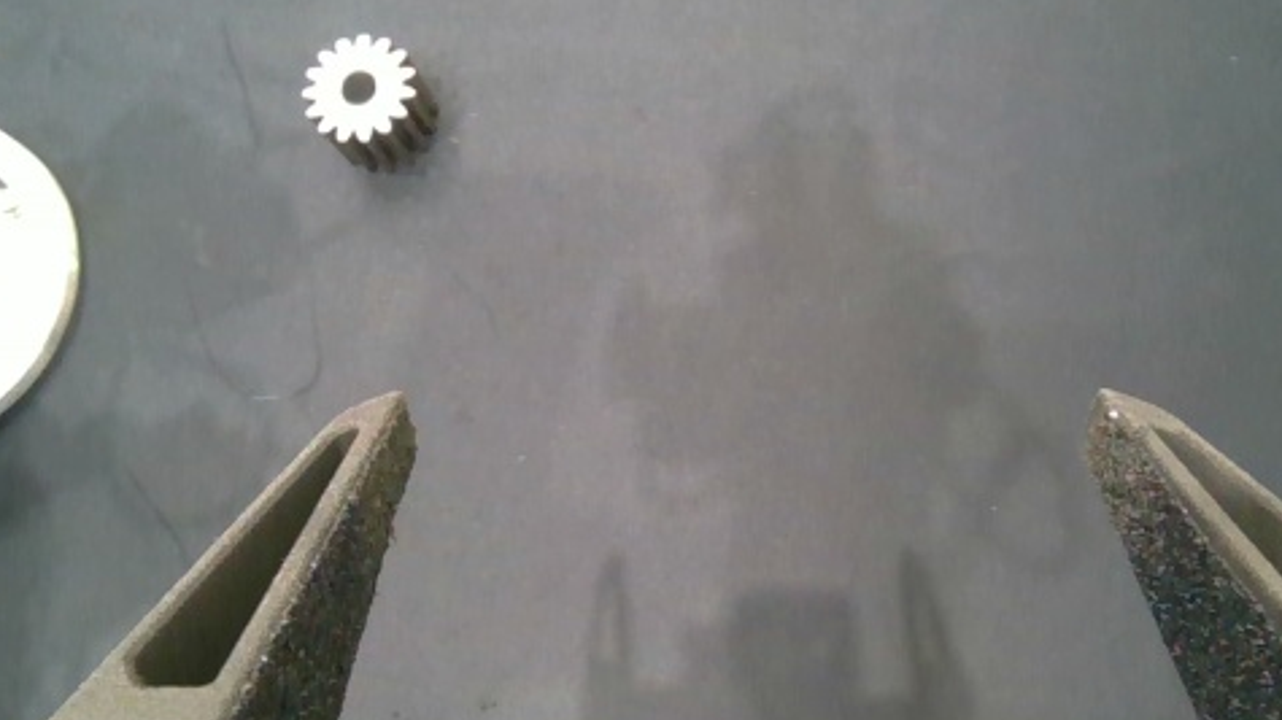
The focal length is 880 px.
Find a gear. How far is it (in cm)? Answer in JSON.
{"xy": [371, 103], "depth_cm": 31.6}
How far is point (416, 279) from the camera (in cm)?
33.2
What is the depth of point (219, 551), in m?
0.091
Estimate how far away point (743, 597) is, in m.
0.306
